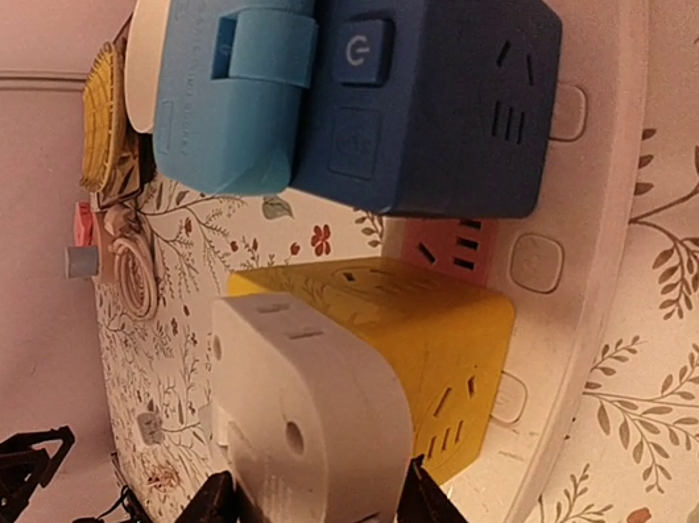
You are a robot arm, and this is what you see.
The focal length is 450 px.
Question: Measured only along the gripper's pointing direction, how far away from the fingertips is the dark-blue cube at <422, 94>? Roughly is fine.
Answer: 11 millimetres

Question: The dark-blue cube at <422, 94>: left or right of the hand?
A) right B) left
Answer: A

